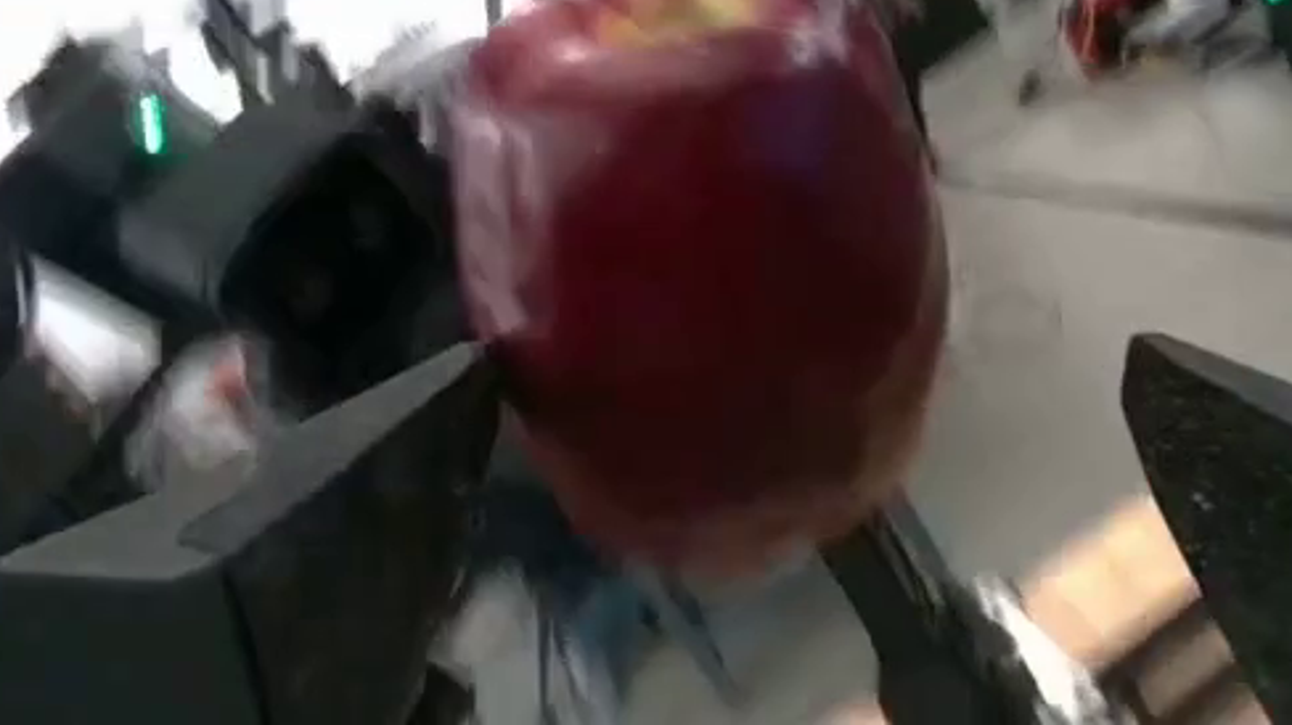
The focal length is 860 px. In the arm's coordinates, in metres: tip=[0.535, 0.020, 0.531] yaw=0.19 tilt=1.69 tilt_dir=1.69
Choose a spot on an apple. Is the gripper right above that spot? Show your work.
Apple: at (697, 250)
Where the gripper would land: (799, 396)
Offset right in the picture ≈ 0.000 m
Offset up in the picture ≈ -0.001 m
Picture right, in the arm's axes = (cos(yaw), sin(yaw)) = (cos(0.19), sin(0.19)) = (0.982, 0.189)
Picture up, in the arm's axes = (-sin(yaw), cos(yaw)) = (-0.189, 0.982)
Move = offset right × picture right + offset up × picture up = 0.000 × (0.982, 0.189) + (-0.001) × (-0.189, 0.982) = (0.000, -0.001) m
Goal = tip + move = (0.535, 0.020) + (0.000, -0.001) = (0.535, 0.019) m
Distance to move = √(0.000² + (-0.001)²) = 0.001 m
Lined up (within 0.02 m)? 0.001 < 0.02, so yes
